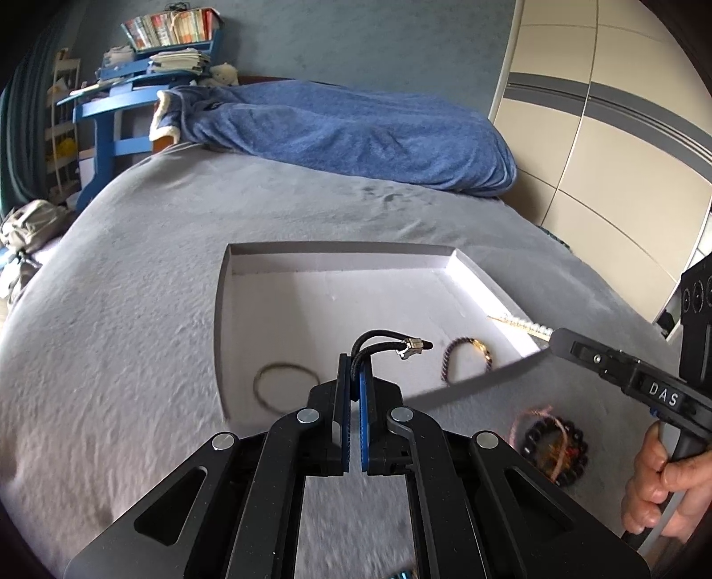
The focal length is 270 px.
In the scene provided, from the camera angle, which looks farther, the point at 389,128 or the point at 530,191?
the point at 530,191

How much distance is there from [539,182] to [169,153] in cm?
182.6

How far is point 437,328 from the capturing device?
271 mm

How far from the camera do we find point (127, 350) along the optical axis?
160 millimetres

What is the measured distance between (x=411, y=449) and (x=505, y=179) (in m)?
1.121

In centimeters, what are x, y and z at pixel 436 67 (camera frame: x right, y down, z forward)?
(53.8, -151.7, 130.1)

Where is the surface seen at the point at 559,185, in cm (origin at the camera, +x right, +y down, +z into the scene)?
(116.9, -62.6, 116.3)

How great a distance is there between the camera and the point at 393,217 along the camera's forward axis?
1.694ft

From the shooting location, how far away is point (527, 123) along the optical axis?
50.85 inches

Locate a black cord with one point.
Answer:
(378,341)

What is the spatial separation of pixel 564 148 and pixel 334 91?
4.286ft

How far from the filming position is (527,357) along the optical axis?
20.6cm

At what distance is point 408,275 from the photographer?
0.337 meters

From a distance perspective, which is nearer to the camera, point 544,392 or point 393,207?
point 544,392

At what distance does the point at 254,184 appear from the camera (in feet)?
1.705

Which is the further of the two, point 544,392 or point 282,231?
point 282,231

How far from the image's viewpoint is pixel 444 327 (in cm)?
27.4

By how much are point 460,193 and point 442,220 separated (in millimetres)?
478
